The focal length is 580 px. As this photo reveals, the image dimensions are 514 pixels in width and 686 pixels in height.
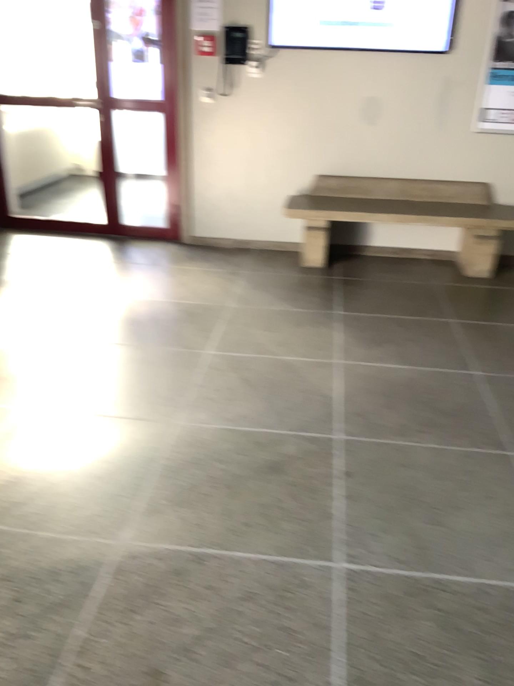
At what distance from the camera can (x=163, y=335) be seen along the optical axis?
3.20 meters

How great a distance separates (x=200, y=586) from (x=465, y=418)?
1.42 metres

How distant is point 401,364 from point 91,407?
154cm

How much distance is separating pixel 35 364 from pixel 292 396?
4.20ft

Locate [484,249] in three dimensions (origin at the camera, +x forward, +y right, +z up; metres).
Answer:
(4.17, 1.64, 0.66)

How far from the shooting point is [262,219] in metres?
4.71

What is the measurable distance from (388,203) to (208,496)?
299cm

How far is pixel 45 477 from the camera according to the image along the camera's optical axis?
2.09m

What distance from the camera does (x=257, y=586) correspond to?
1670mm

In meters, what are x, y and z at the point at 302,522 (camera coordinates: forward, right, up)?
(1.91, 0.15, -0.60)

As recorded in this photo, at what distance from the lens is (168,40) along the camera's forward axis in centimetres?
430

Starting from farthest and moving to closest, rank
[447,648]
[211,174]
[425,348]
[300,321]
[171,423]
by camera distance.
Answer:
[211,174], [300,321], [425,348], [171,423], [447,648]

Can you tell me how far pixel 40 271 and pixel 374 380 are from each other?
2.61 m

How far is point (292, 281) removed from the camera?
13.4 ft

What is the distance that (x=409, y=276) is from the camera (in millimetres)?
4289

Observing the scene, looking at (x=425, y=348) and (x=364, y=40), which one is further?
(x=364, y=40)

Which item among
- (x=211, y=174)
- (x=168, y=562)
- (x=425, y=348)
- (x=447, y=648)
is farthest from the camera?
(x=211, y=174)

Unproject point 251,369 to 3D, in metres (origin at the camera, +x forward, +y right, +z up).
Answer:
(2.88, -0.03, -0.14)

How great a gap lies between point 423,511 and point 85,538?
112 centimetres

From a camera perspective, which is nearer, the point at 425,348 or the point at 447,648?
the point at 447,648

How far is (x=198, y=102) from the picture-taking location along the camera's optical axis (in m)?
4.41

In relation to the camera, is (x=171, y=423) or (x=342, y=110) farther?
(x=342, y=110)

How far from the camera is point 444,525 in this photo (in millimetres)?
1915
